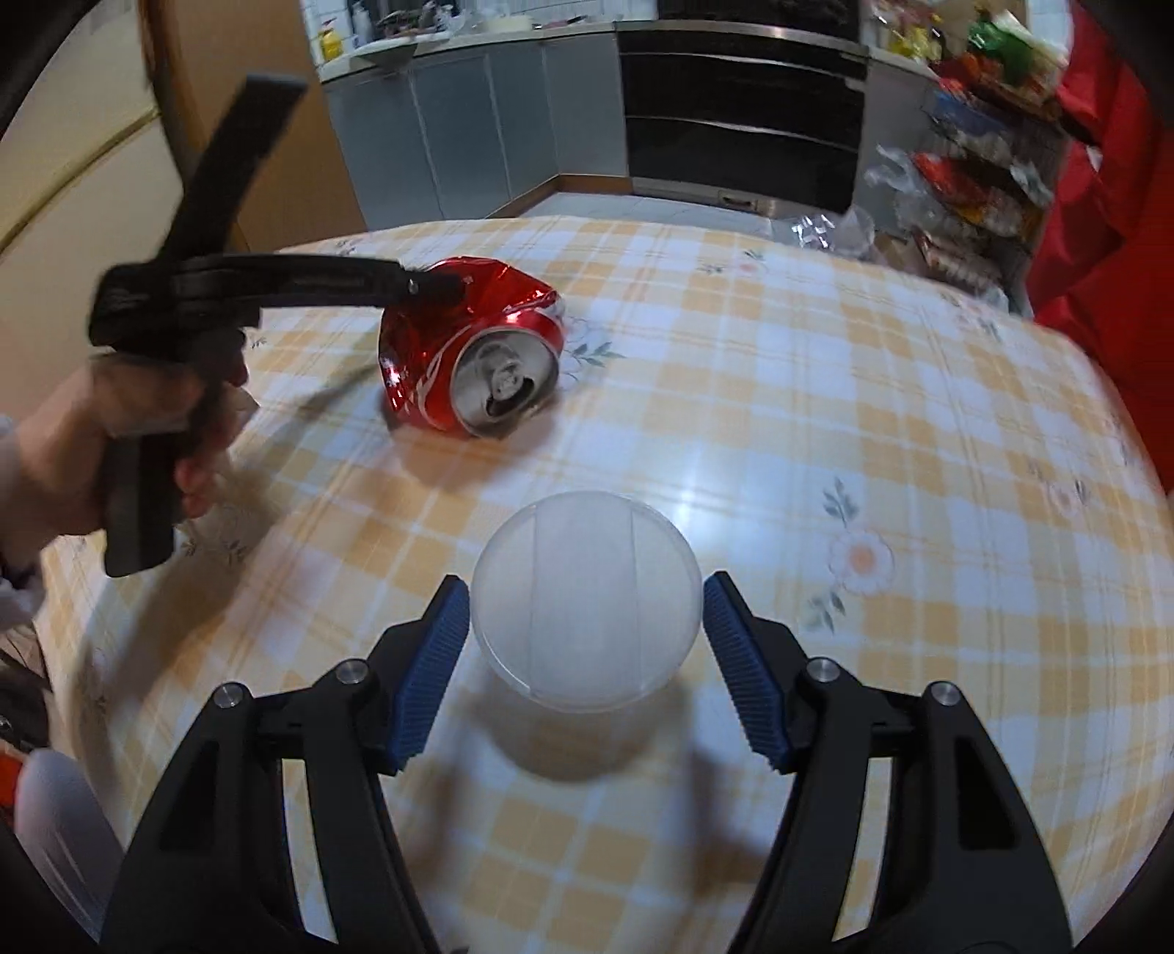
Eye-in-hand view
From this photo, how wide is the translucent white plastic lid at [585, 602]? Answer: Approx. 6.3 cm
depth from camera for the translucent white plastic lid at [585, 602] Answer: Approx. 11.6 cm
